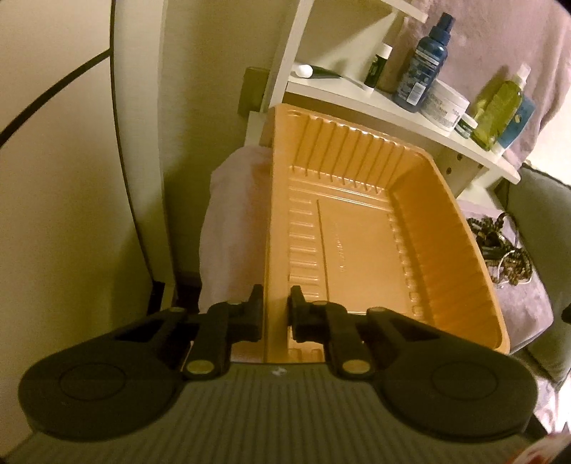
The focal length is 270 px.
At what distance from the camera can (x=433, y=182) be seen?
27.4 cm

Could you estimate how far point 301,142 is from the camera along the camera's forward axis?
0.923 feet

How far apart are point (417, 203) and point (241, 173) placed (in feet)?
0.697

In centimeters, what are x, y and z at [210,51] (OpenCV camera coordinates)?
(-9.2, -23.3, 29.0)

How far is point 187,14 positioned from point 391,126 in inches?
13.24

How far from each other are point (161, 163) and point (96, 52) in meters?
0.226

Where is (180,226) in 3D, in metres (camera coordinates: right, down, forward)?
(-0.231, 0.001, 0.585)

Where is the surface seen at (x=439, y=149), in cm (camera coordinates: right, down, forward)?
(29.1, -14.1, 40.7)

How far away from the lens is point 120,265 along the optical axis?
42.3 cm

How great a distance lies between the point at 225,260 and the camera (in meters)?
0.219

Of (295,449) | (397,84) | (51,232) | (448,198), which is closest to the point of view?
(295,449)

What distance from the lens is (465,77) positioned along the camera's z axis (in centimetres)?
28.5

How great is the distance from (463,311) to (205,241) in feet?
0.867

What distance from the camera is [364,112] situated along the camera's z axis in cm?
27.7

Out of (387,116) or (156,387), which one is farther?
(387,116)

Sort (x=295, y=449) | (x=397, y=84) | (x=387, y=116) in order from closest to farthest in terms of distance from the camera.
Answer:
(x=295, y=449) < (x=387, y=116) < (x=397, y=84)

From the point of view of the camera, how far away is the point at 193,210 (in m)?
0.547

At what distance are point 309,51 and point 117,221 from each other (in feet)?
1.291

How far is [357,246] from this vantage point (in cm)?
26.4

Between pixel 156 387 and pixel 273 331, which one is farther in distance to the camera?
pixel 273 331

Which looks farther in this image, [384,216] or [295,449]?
[384,216]

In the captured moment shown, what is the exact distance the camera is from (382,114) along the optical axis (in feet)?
0.915

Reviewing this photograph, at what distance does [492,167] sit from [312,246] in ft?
1.127
